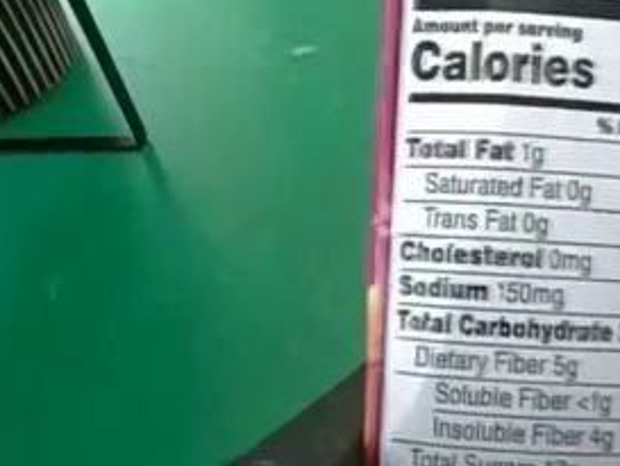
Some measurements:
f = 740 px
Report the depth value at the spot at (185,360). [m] 0.300 m.
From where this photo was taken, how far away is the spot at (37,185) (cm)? 39.3 cm.
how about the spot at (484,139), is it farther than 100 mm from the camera Nope.
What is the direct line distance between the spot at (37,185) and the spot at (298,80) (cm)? 14.1 cm.
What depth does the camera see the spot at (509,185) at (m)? 0.074 m.
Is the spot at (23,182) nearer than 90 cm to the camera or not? Yep.
